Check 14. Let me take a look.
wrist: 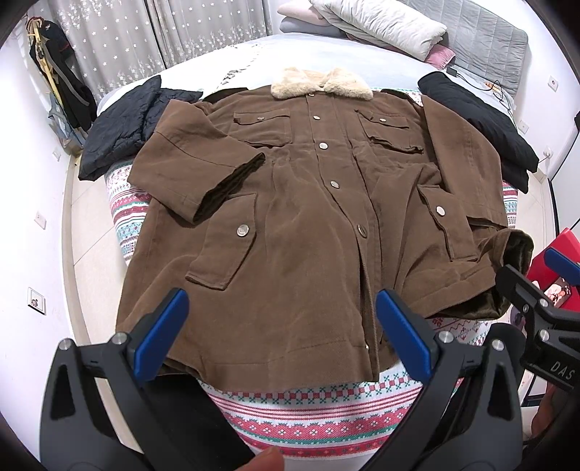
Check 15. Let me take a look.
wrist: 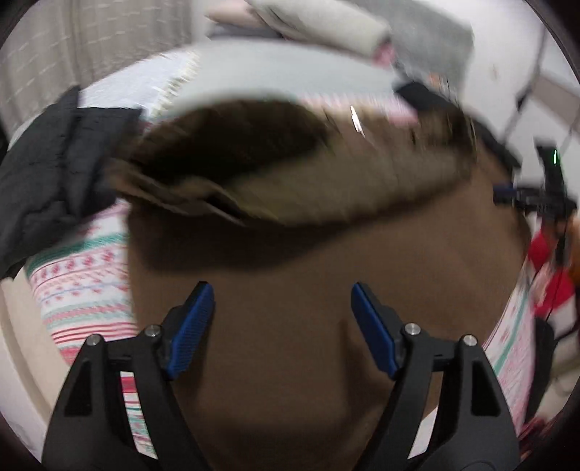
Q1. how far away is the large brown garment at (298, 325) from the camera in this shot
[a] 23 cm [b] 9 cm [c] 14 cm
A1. c

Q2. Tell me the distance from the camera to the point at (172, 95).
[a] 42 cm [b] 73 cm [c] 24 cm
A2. a

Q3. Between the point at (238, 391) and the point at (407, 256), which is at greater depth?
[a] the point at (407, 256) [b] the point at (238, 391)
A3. a

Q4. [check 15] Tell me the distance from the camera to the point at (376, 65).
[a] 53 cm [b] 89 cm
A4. b

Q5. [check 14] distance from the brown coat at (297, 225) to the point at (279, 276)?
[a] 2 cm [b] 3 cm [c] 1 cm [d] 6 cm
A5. d

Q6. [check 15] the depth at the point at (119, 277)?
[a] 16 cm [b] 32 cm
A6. a

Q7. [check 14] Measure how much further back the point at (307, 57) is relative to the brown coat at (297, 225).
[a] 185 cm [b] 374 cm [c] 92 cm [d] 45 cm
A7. d

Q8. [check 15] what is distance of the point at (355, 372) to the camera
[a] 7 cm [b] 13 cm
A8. b

